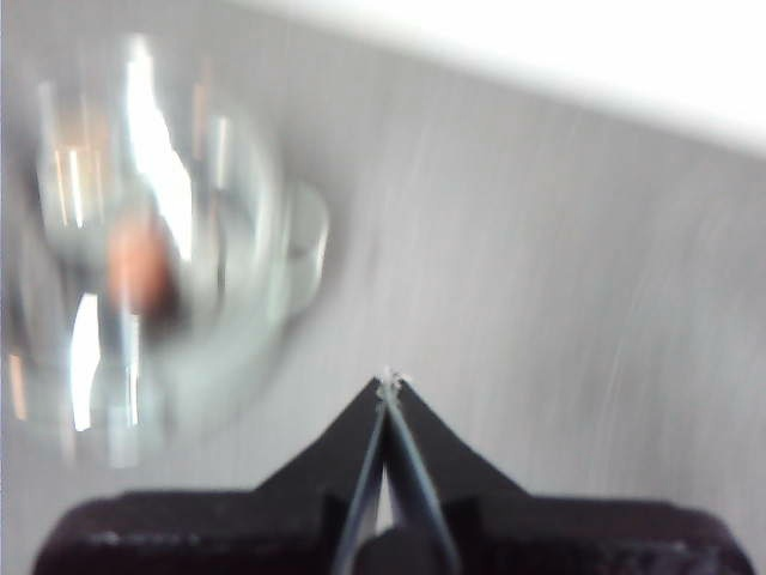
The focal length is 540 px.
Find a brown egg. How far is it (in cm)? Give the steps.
Location: (139, 264)
Opposite edges: (108, 264), (169, 264)
Span in pixels = 169 - 108 = 61 px
Actual span: about 5.0 cm
Depth = focal length * actual span / span in pixels = 540 * 5.0 / 61 = 44.3 cm
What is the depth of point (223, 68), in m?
0.632
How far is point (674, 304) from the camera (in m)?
0.575
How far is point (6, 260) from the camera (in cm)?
41.2
